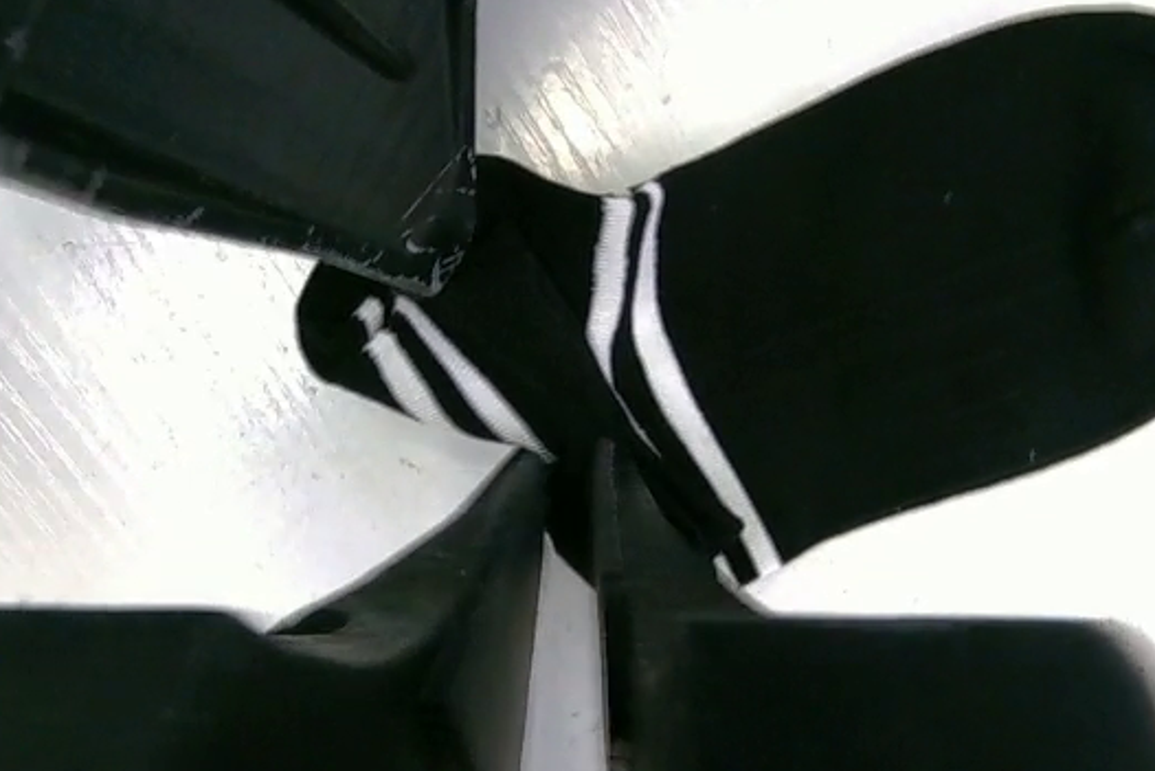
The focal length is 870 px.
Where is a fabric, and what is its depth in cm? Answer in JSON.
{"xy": [956, 275], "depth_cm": 15.6}
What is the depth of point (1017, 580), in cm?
16.8
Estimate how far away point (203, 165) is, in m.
0.074
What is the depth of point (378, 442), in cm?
15.4
